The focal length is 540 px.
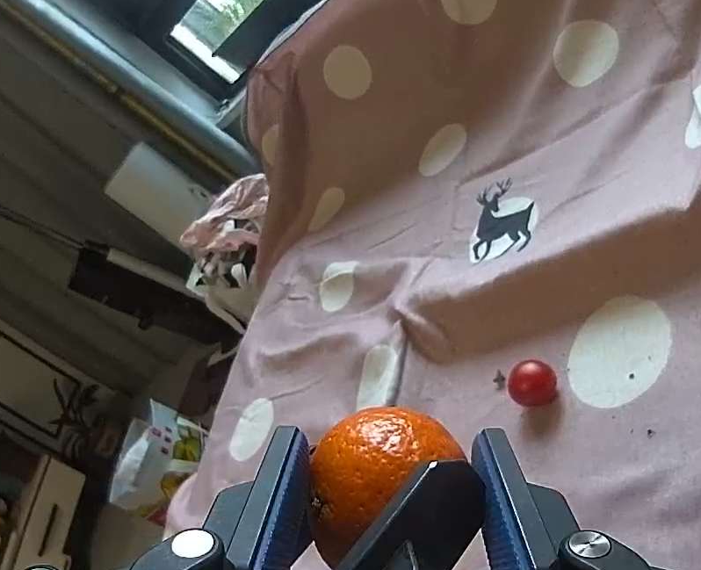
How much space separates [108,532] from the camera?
174.3 centimetres

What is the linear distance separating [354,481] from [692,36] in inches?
17.12

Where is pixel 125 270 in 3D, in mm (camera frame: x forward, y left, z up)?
(1398, 619, 42)

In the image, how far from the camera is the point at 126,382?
227.4 centimetres

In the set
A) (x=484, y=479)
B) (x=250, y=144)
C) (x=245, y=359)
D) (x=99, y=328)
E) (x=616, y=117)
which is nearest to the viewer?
(x=484, y=479)

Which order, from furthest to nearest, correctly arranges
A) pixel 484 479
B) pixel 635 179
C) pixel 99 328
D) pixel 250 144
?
pixel 99 328 → pixel 250 144 → pixel 635 179 → pixel 484 479

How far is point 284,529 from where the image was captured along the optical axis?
3.50 inches

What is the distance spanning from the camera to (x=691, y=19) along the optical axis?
0.343 m

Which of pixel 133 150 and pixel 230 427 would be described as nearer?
pixel 230 427

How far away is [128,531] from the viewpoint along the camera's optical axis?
163.5cm

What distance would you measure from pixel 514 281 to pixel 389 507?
0.275 m

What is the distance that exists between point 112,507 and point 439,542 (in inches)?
83.88

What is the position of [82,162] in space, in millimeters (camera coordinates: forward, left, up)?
(1361, 754, 343)

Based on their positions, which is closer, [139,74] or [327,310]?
[327,310]

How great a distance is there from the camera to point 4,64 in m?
1.123

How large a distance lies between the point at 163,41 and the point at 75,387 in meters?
1.621

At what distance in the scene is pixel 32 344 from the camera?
7.071 feet

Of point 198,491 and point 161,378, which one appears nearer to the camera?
point 198,491

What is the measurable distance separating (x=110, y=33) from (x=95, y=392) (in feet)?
5.381

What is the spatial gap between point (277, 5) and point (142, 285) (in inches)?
32.66

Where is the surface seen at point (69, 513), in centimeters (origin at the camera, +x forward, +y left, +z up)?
(179.5, 112.4, -87.9)

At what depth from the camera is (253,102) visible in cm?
70.3

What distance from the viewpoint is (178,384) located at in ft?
6.354
